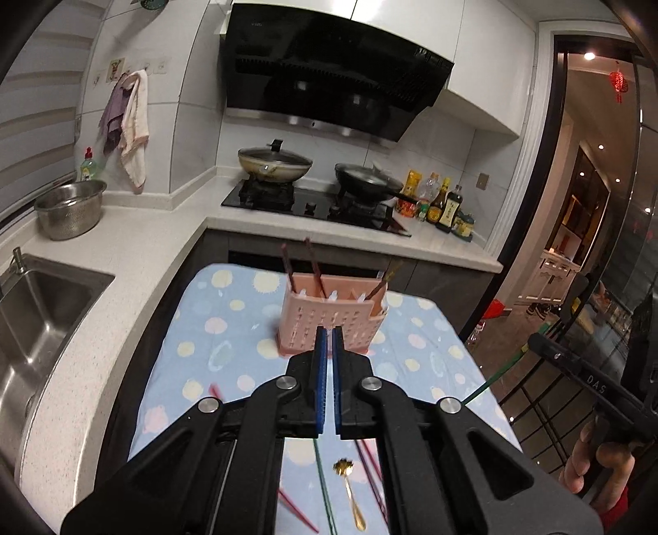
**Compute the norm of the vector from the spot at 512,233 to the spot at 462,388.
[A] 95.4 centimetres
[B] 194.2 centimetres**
[A]

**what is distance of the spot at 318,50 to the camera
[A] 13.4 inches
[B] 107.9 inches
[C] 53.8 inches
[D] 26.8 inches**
[D]

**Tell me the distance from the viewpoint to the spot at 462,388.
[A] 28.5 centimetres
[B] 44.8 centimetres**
[B]

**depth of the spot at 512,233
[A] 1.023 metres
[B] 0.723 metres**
[A]

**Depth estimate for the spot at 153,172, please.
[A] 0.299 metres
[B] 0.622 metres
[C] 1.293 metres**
[B]

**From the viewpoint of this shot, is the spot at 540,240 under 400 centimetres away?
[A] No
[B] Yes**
[B]

